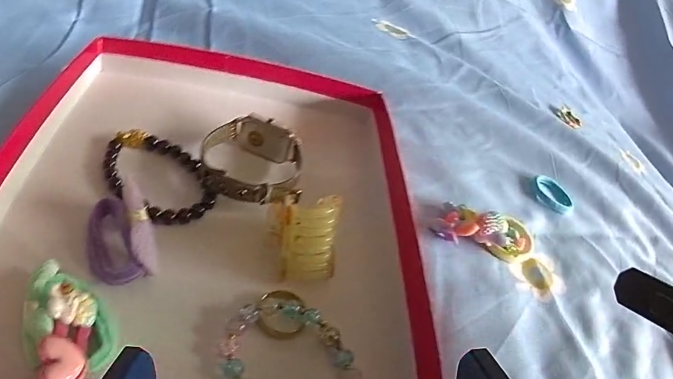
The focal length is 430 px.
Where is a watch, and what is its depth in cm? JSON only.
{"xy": [257, 135], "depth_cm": 24.8}
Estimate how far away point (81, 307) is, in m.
0.15
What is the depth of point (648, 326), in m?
0.24
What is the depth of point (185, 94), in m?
0.28
